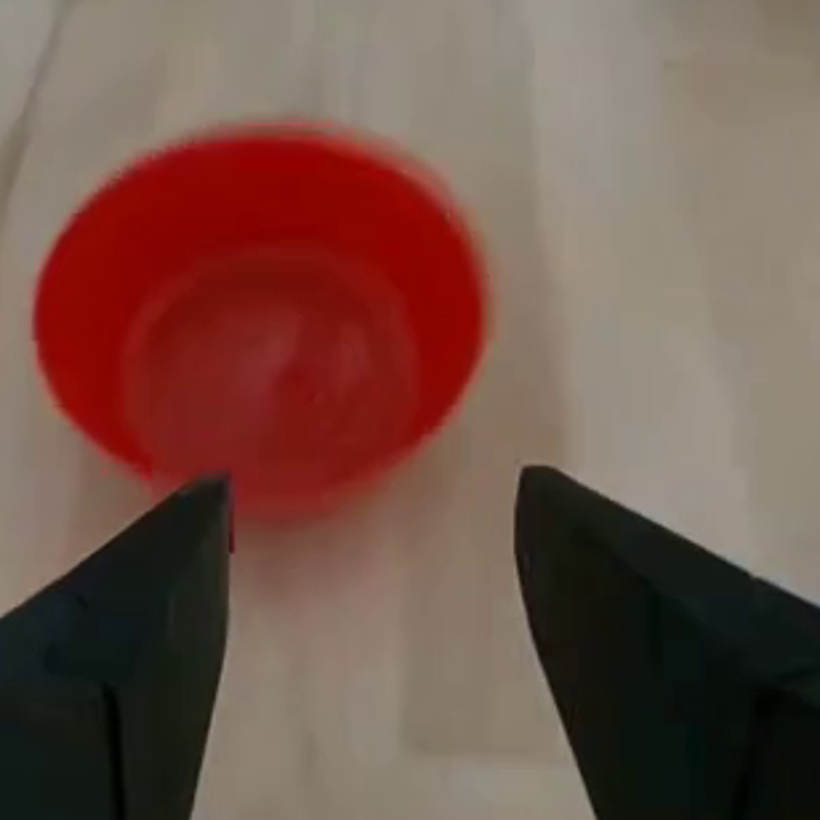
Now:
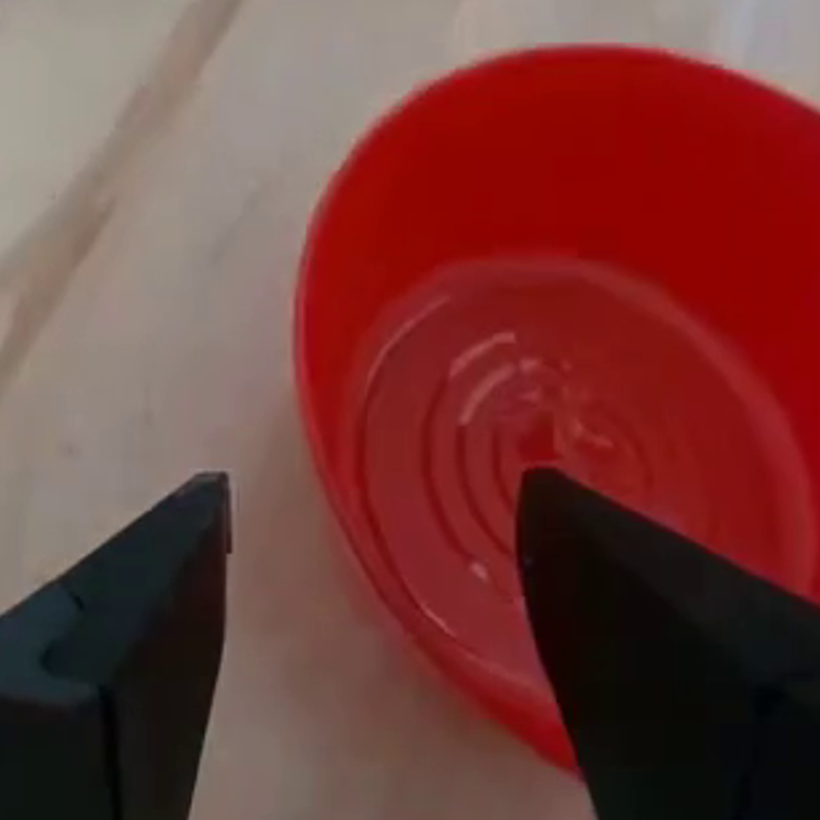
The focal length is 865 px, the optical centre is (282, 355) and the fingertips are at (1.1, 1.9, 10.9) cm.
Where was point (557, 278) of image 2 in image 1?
[245, 261]
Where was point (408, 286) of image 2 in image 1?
[141, 305]
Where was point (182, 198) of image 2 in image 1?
[9, 301]
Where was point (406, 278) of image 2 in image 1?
[140, 304]
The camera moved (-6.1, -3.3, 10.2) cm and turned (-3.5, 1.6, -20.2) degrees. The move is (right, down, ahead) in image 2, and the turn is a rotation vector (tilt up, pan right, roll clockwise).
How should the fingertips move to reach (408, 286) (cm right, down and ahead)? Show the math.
Match in image 1: (141, 305)
Lens distortion: small
Without the rotation = (141, 305) rotated by (3.5, -1.6, 20.2) degrees = (151, 202)
Disparity in x = 151 - 408 = -257 px
Pixels from centre = 151 - 282 = -131 px
Depth = (focal length * move right - pixels from centre * move ahead) / disparity = (865 * (-6.1) - (-131) * 10.2) / (-257) = (-5276.5 - (-1336.2)) / (-257) = -3940.3 / (-257) = 15.3 cm
Right of the camera = (x - centre x) * depth / focal length = (408 - 282) * 15.3 / 865 = 2.2 cm
Down from the camera = (y - centre y) * depth / focal length = (286 - 355) * 15.3 / 865 = -1.2 cm
From the fingertips = (right, down, depth) - fingertips = (2.2, -1.2, 15.3) - (1.1, 1.9, 10.9) = (1.1, -3.1, 4.4) cm
Between the fingers? no
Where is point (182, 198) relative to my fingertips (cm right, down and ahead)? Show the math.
Match in image 1: (9, 301)
Lens distortion: small
Without the rotation = (9, 301) rotated by (3.5, -1.6, 20.2) degrees = (26, 151)
Disparity in x = 26 - 182 = -156 px
Pixels from centre = 26 - 282 = -256 px
Depth = (focal length * move right - pixels from centre * move ahead) / disparity = (865 * (-6.1) - (-256) * 10.2) / (-156) = (-5276.5 - (-2611.2)) / (-156) = -2665.3 / (-156) = 17.1 cm
Right of the camera = (x - centre x) * depth / focal length = (182 - 282) * 17.1 / 865 = -2.0 cm
Down from the camera = (y - centre y) * depth / focal length = (198 - 355) * 17.1 / 865 = -3.1 cm
From the fingertips = (right, down, depth) - fingertips = (-2.0, -3.1, 17.1) - (1.1, 1.9, 10.9) = (-3.1, -5.0, 6.2) cm
Between the fingers? no
